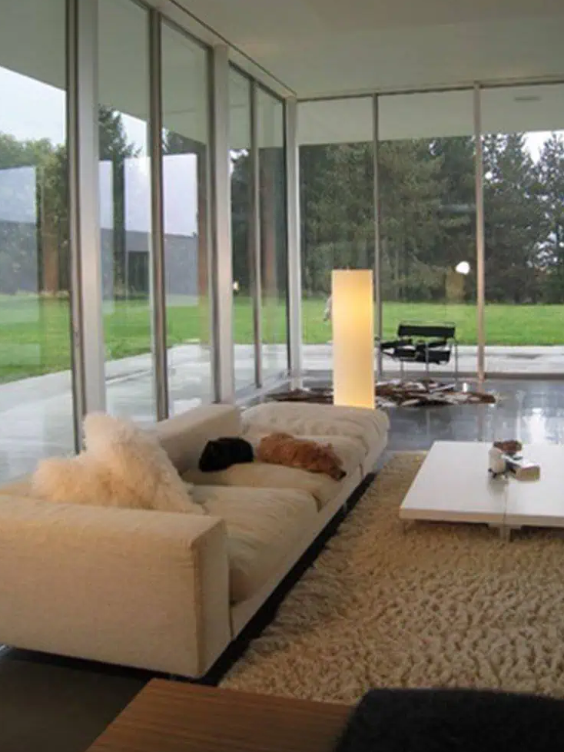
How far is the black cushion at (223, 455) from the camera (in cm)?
407.4
